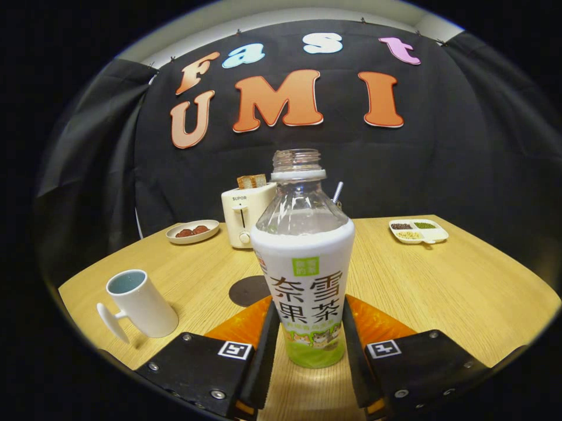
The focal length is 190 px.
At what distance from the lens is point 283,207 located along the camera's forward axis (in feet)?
0.308

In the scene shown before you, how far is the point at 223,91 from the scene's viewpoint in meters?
0.667

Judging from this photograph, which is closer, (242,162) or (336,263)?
(336,263)

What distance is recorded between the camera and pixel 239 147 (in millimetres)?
695

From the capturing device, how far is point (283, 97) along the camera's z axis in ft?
1.973

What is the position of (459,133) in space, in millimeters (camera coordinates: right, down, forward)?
(672, -369, 440)

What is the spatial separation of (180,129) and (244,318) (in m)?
0.983

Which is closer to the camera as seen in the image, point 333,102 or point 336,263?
point 336,263

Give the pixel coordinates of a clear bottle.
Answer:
[306, 275]

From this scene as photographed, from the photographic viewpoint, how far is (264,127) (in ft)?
2.122

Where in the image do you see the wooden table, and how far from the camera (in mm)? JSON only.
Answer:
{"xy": [458, 286], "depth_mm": 174}

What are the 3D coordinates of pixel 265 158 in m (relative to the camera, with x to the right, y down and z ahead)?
(-0.061, -0.218, 0.675)

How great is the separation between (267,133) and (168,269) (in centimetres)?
58.7

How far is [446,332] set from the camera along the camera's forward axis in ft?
0.350

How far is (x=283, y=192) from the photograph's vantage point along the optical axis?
9.7cm

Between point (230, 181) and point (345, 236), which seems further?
point (230, 181)

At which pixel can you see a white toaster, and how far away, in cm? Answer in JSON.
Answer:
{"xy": [244, 216], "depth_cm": 42.6}

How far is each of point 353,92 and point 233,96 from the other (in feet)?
1.564

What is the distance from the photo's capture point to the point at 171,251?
1.540 ft

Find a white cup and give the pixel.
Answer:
(141,302)

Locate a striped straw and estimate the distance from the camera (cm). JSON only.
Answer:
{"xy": [337, 192], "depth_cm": 54.1}

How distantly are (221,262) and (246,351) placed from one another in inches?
13.31

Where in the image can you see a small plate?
[192,231]
